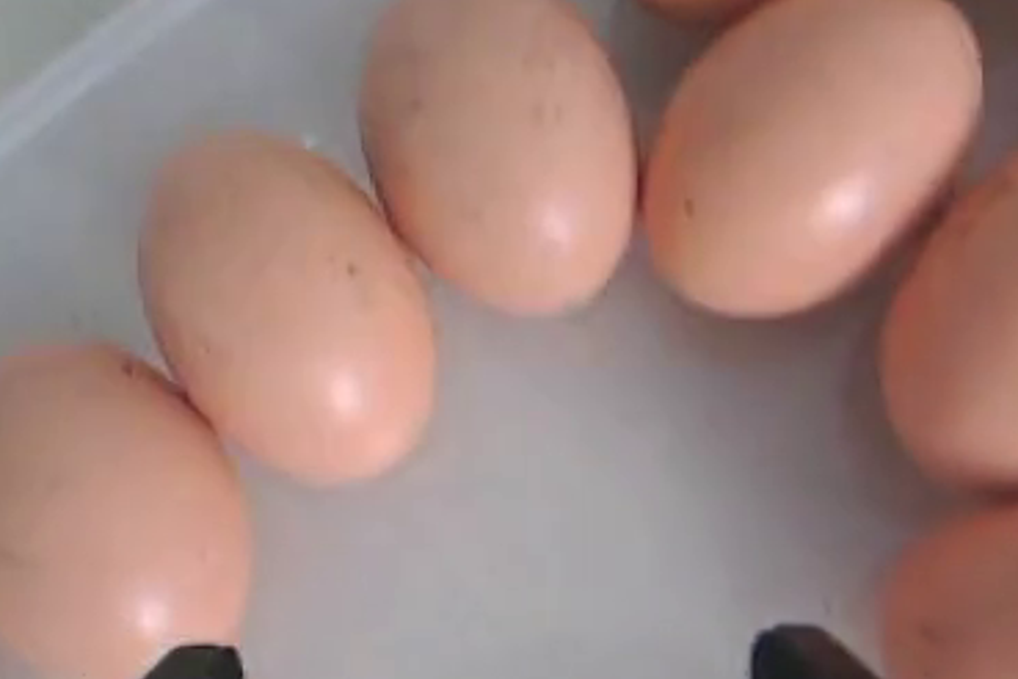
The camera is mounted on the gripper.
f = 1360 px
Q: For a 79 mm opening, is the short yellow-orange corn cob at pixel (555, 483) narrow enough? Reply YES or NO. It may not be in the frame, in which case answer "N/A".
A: N/A
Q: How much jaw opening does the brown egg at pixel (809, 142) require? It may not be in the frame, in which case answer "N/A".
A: The physical width of the brown egg at pixel (809, 142) comes out to 56 mm.
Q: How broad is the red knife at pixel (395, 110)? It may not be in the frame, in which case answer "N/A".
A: N/A
